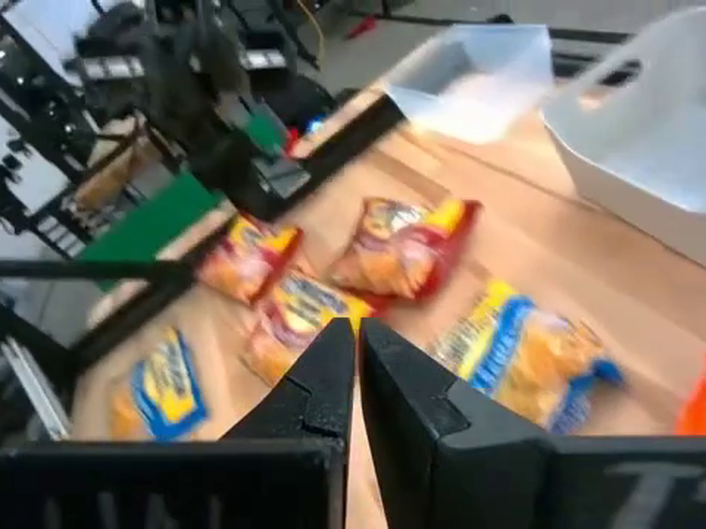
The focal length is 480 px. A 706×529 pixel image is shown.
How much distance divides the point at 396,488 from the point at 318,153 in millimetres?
663

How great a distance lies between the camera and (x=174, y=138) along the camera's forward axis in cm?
52.2

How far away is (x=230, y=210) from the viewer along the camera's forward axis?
76.6cm

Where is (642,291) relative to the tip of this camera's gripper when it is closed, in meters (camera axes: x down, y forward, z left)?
(0.000, 0.224, -0.190)

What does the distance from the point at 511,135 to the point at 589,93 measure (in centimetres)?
13.2

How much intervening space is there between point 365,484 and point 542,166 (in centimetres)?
32.4

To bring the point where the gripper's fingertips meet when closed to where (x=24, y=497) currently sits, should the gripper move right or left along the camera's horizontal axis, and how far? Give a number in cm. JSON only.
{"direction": "left", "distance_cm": 2.7}

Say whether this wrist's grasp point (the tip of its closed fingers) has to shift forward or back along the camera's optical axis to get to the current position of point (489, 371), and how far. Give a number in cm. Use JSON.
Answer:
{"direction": "forward", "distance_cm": 19.4}

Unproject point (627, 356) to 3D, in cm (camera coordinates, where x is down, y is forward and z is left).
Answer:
(5.7, 31.0, -17.0)

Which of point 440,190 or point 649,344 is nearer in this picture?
point 649,344

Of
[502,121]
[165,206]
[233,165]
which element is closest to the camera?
[502,121]

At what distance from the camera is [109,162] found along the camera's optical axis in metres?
1.728

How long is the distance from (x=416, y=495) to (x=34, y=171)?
2.129 meters

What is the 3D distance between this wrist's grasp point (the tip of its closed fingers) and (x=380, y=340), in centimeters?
1.7

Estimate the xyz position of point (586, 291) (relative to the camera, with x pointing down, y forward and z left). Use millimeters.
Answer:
(19, 354, -165)

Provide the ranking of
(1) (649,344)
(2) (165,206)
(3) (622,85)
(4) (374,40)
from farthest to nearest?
(4) (374,40)
(2) (165,206)
(3) (622,85)
(1) (649,344)

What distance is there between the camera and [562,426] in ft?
0.915

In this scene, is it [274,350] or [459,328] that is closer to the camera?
[459,328]

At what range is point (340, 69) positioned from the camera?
3.849 m

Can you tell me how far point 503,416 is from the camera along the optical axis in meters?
0.066

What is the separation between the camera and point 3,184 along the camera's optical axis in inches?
63.13

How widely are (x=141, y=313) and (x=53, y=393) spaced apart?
0.491ft

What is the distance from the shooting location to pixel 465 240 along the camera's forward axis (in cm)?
45.1

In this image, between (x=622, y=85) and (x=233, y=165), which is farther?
(x=233, y=165)

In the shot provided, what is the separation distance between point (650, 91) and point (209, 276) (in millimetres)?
493

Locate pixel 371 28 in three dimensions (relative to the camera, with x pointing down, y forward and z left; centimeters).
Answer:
(-200.6, 408.7, -15.2)

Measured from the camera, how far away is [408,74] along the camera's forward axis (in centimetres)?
64.4
